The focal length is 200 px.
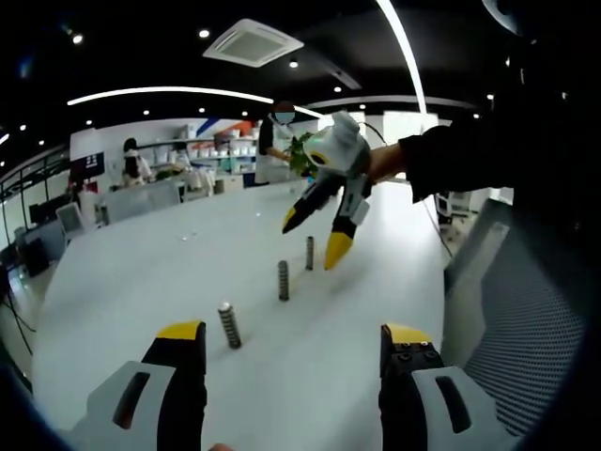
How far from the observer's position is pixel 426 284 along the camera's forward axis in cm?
27.7

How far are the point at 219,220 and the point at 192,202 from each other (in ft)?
1.594

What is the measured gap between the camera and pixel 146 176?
180.0 cm

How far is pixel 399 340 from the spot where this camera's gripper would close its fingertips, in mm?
59

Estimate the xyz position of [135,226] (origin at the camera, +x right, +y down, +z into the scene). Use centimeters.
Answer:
(-65.6, -2.3, 60.4)

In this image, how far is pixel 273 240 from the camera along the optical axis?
0.472 meters

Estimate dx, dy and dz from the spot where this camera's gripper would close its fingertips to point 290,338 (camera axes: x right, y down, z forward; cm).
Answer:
(-1.2, 5.9, 8.3)

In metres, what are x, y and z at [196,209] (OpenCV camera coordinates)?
(-0.458, -0.102, 0.811)

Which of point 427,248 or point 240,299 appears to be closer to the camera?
point 240,299

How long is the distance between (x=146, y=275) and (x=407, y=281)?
0.478 metres

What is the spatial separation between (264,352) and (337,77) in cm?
427.5

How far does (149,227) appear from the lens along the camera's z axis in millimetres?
582

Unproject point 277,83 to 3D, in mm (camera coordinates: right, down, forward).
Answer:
(-440, -3151, 3318)

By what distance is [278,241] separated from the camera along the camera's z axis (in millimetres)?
462

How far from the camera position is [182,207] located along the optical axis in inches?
35.35

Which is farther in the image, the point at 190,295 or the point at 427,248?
the point at 427,248

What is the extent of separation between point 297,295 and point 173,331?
20.7cm

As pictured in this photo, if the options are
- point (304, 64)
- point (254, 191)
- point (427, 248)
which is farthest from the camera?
point (304, 64)

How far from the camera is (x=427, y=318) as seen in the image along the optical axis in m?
0.207

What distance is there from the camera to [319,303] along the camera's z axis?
257 millimetres

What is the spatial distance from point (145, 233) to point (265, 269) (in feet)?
1.646

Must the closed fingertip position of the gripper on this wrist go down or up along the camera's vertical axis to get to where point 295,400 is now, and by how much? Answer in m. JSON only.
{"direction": "down", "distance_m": 0.086}

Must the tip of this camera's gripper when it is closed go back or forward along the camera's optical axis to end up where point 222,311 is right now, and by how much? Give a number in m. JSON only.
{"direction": "forward", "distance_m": 0.051}

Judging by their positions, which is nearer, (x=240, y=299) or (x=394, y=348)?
(x=394, y=348)

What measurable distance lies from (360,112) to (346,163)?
5.144 metres

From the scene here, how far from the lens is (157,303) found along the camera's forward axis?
23.1cm

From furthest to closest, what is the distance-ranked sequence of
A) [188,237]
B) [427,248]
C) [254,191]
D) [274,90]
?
[274,90], [254,191], [188,237], [427,248]
